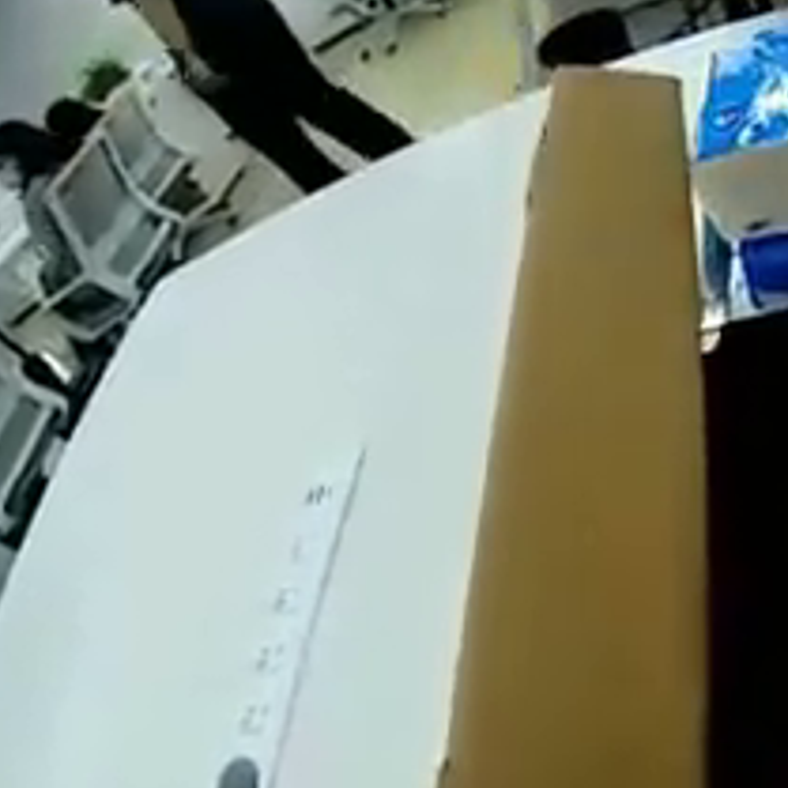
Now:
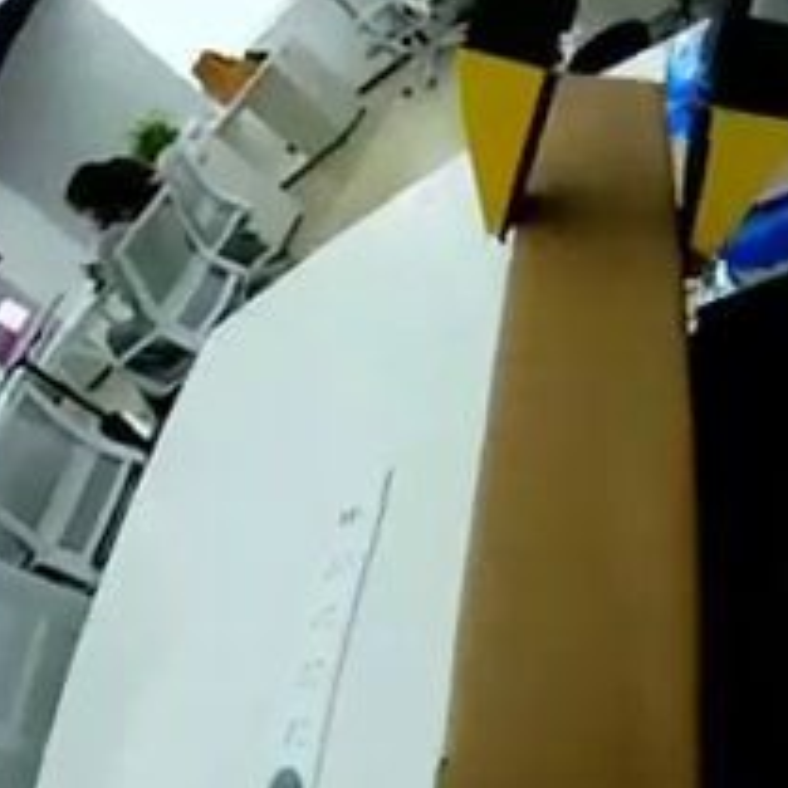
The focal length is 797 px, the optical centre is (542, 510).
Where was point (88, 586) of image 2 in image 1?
[2, 533]
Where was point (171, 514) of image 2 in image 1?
[106, 471]
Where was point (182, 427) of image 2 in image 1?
[122, 382]
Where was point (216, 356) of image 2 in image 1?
[163, 309]
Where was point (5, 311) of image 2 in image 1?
out of view
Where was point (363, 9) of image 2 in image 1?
out of view
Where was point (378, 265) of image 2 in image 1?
[351, 233]
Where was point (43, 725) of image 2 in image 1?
out of view
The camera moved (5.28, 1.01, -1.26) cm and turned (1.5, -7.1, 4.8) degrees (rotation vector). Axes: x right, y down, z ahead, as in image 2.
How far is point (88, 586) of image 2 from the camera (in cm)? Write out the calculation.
Match in image 1: (2, 533)
Lens distortion: too large to triangulate
Depth ≈ 222.7 cm
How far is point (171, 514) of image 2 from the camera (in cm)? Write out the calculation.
Match in image 1: (106, 471)
Lens distortion: too large to triangulate
Depth ≈ 87.1 cm
